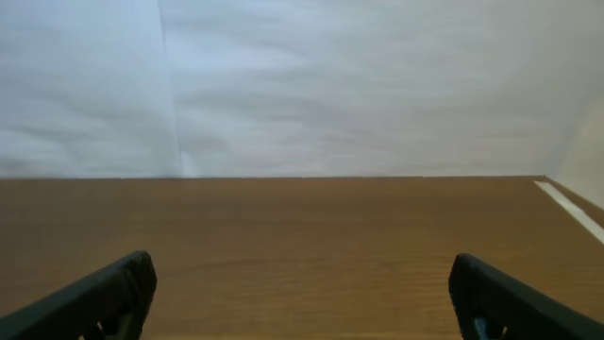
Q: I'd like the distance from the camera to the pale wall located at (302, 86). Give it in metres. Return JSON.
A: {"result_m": 0.593}
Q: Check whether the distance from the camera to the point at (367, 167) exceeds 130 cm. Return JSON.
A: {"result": false}
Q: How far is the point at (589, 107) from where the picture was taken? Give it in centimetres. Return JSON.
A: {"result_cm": 62.0}
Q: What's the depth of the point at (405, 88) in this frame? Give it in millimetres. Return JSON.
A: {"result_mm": 596}
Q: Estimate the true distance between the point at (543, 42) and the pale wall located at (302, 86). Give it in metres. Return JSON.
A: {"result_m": 0.448}
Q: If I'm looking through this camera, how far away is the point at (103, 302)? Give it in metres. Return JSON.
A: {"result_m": 0.075}
